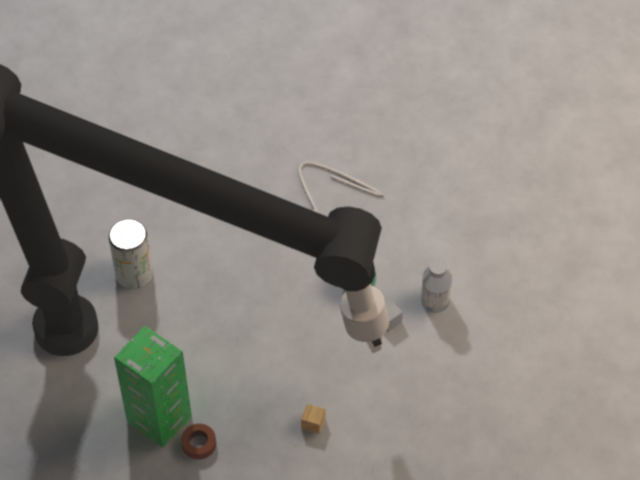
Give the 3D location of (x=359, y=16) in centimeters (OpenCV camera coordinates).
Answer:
(7.7, -43.3, 344.0)

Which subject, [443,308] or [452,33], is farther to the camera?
[452,33]

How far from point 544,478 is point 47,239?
0.88 meters

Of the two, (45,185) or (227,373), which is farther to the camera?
(45,185)

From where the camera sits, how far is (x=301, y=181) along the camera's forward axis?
320.6 centimetres

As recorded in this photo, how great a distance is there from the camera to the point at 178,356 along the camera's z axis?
2.76 meters

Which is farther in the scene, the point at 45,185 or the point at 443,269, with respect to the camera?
the point at 45,185

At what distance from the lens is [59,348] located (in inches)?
117.38

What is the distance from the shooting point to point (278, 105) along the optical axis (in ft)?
10.88

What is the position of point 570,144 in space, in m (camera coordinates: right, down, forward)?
(0.460, -0.175, 3.255)

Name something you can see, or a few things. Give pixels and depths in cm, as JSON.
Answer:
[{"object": "bottle", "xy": [436, 287], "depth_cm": 298.7}]

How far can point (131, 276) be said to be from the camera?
3.05 meters

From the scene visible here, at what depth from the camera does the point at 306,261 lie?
3113 millimetres

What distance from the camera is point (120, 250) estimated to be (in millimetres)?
2986

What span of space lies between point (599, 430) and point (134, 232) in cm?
84.4

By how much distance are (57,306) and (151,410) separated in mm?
238

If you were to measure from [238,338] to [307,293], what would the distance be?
0.15 m

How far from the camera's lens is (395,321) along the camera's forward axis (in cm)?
301.9
